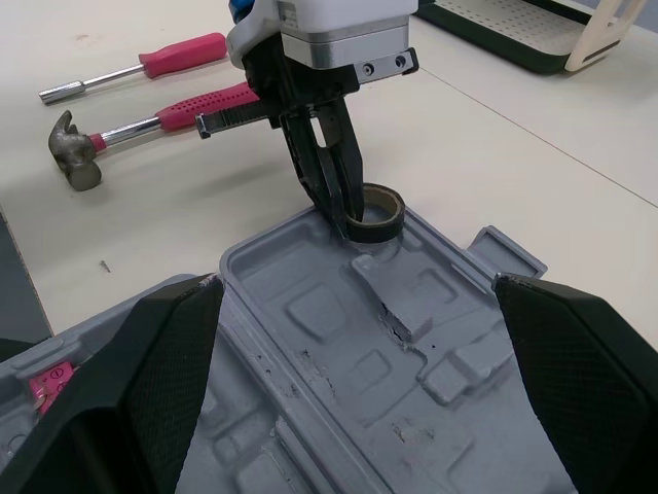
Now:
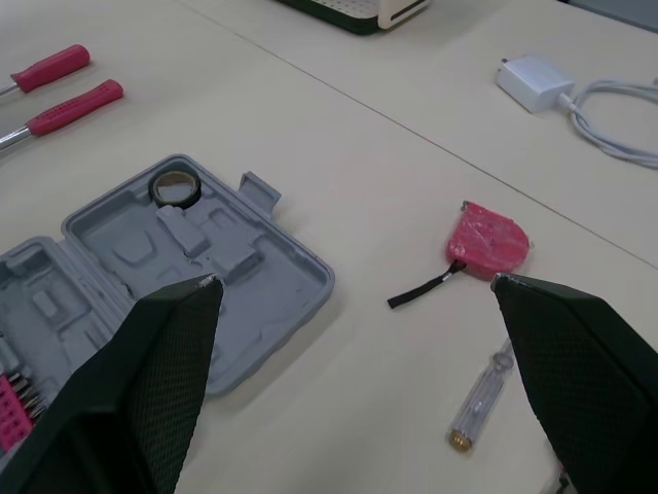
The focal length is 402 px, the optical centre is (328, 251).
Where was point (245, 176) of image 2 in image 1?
[485, 231]
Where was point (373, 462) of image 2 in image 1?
out of view
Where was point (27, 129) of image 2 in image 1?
[155, 119]
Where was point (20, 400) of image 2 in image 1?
out of view
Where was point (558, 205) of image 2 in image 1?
out of view
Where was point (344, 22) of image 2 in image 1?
[526, 57]
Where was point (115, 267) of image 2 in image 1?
[293, 338]
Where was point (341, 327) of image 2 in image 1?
out of view
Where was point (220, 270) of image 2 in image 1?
[467, 372]
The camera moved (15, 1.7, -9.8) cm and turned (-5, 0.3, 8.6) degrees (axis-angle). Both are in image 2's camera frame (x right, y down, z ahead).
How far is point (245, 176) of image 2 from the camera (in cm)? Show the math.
Match in image 1: (485, 231)
Lens distortion: small
Corrected for the turn = (485, 231) rotated by (5, -0.3, -8.6) degrees = (477, 172)
Parallax in x = 477 − 245 = 232 px
Pixels from centre = 477 − 328 = 149 px
Depth = (focal length × move right − pixels from centre × move ahead) ÷ parallax = (402 × 15 − 149 × (-9.8)) ÷ 232 = (6030 − (-1460.2)) ÷ 232 = 7490.2 ÷ 232 = 32.3 cm
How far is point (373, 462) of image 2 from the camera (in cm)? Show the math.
Match in image 1: out of view, so can't triangulate
Estimated depth ≈ 23.6 cm
